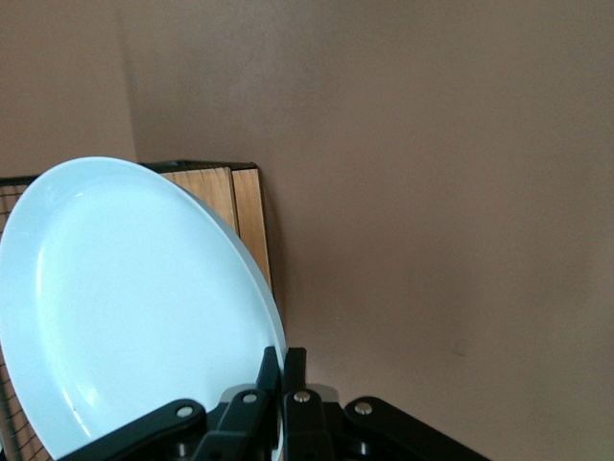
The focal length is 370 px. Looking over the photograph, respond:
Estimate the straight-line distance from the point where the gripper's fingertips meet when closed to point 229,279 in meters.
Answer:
0.046

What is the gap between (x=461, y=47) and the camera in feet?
1.436

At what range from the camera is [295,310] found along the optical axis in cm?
50.6

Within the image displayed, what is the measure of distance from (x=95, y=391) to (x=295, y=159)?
0.336 m

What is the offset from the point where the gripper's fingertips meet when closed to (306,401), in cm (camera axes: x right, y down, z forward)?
(1.0, -0.7, -5.0)

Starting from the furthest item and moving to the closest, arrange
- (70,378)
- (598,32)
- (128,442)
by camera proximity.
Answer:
(598,32), (70,378), (128,442)

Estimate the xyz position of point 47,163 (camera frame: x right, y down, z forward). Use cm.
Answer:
(-34.1, -8.9, 47.9)

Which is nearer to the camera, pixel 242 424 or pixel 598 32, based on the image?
pixel 242 424

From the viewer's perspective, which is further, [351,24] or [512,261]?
[512,261]

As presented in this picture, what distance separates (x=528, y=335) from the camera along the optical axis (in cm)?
49.3

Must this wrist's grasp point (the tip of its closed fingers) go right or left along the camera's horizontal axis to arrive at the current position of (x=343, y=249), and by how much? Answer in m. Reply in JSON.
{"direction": "right", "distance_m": 0.056}

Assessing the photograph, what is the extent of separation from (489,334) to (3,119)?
69.3 centimetres

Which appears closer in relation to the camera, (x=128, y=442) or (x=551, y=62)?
(x=128, y=442)

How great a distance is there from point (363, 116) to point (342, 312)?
256 mm

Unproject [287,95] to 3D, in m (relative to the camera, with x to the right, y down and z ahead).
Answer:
(-0.027, -0.167, 0.455)

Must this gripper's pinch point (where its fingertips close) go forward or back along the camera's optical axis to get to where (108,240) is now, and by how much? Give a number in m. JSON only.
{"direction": "forward", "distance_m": 0.023}

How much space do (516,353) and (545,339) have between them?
0.042 m

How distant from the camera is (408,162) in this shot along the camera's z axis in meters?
0.466

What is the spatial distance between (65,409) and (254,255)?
0.285 m

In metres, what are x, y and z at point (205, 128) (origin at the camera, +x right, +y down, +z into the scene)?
(-0.130, -0.130, 0.465)

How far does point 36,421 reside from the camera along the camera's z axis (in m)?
0.192

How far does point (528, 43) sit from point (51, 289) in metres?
0.526

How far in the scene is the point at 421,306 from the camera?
49.6 centimetres

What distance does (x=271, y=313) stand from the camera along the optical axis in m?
0.156

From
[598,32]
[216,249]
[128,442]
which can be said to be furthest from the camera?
[598,32]

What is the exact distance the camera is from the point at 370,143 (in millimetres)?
463

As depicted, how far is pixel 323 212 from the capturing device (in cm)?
48.1
